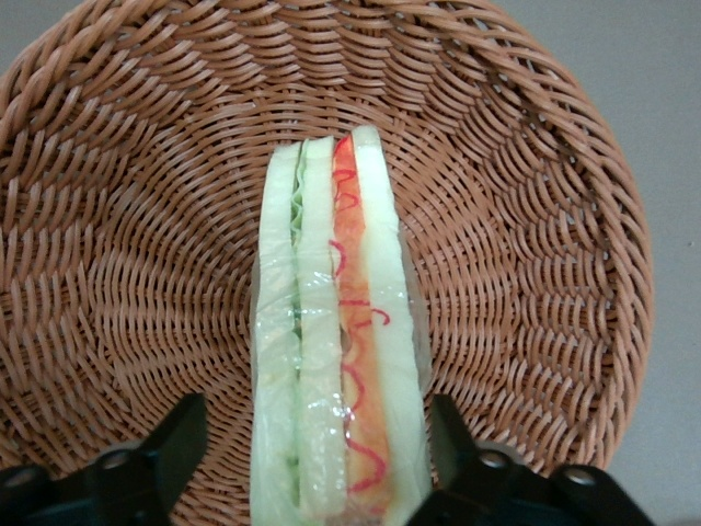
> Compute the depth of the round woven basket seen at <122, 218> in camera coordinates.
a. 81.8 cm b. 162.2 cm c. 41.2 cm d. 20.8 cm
d. 20.8 cm
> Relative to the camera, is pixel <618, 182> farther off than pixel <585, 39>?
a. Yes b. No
b. No
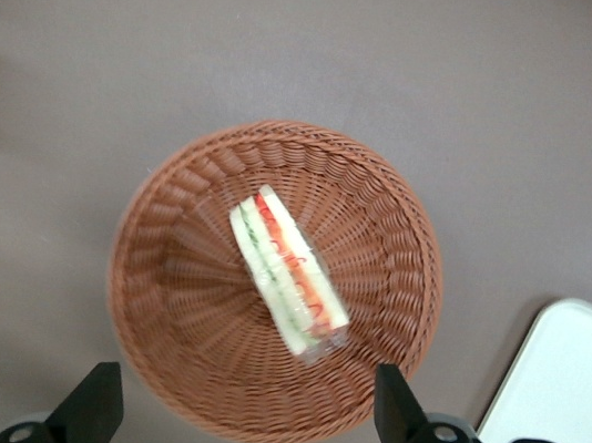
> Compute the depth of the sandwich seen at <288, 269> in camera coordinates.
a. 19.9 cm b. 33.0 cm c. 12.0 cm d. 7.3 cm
b. 33.0 cm
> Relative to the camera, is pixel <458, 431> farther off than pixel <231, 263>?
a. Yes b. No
b. No
